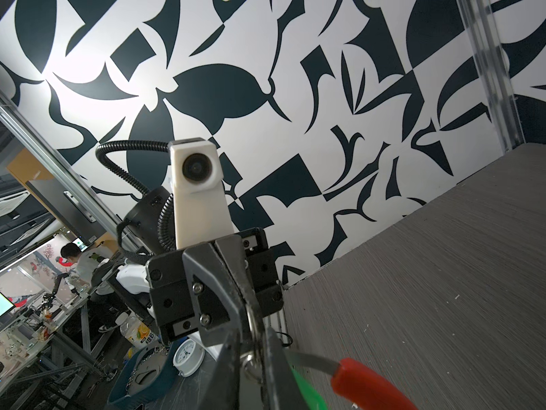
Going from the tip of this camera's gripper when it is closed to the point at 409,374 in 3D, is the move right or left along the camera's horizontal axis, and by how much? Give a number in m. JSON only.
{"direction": "right", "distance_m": 0.223}

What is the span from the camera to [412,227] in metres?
0.611

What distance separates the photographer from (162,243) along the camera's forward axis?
0.221 meters

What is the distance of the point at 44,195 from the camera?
1.776 ft

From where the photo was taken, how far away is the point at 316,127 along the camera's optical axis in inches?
24.66

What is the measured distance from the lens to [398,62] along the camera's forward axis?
597 millimetres

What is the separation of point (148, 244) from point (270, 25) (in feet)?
1.781

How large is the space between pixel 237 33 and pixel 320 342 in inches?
26.77

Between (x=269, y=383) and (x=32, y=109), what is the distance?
826 mm

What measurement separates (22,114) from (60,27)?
0.232 metres

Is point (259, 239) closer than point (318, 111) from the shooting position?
Yes

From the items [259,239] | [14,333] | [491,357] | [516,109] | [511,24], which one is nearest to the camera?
[259,239]

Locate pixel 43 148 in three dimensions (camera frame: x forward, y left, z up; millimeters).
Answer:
(552, 608, 141)

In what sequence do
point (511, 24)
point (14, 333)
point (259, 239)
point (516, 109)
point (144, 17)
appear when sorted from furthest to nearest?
point (14, 333) → point (516, 109) → point (511, 24) → point (144, 17) → point (259, 239)

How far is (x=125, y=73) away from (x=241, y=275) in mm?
626

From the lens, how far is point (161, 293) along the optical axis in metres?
0.160

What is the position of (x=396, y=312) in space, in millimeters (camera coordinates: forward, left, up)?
(467, -235, -196)

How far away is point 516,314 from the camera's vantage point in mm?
373

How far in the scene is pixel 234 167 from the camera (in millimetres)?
635

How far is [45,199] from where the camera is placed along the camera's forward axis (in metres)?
0.542

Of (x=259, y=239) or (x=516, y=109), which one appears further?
(x=516, y=109)

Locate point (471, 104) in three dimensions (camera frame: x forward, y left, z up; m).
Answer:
(0.646, -0.506, 0.242)

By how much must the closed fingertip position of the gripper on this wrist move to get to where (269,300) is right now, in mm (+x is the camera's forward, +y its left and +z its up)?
(95, -6, -22)

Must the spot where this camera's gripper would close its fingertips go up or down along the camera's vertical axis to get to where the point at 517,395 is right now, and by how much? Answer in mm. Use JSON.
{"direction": "down", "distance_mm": 167}

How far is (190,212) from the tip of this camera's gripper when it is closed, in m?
0.109

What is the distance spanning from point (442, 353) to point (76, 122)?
2.947 ft

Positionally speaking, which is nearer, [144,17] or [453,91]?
[144,17]
